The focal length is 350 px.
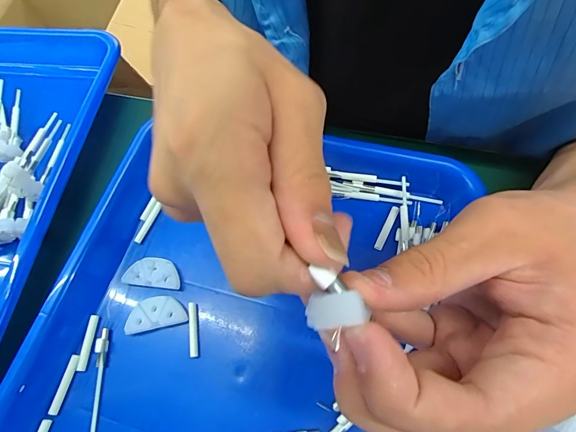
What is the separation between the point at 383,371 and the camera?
0.094 metres

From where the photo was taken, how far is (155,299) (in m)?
0.231

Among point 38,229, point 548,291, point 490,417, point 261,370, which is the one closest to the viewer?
point 490,417

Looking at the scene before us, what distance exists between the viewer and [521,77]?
184 millimetres

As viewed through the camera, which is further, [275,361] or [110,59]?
[110,59]

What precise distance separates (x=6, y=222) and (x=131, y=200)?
0.290 feet

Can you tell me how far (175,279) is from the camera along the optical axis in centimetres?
23.7

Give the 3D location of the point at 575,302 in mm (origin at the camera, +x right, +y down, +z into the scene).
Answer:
(90, 27, 111)

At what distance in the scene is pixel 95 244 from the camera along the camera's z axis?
23.7 cm

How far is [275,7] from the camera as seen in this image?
0.195m

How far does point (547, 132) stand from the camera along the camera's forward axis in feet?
0.746

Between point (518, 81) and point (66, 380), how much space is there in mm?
312

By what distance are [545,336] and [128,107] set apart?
328mm

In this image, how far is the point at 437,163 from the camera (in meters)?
0.241

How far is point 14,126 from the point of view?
0.968 ft

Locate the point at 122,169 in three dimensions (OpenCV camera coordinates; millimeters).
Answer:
(-119, -34, 254)

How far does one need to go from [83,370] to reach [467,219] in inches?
9.28

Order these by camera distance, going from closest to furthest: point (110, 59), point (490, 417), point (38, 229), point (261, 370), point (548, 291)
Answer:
1. point (490, 417)
2. point (548, 291)
3. point (261, 370)
4. point (38, 229)
5. point (110, 59)

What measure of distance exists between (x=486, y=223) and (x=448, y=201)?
12.6 cm

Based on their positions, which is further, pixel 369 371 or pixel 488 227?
pixel 488 227

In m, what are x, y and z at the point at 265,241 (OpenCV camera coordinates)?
(-0.007, 0.007, 0.104)

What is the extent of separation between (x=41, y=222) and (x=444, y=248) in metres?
0.254
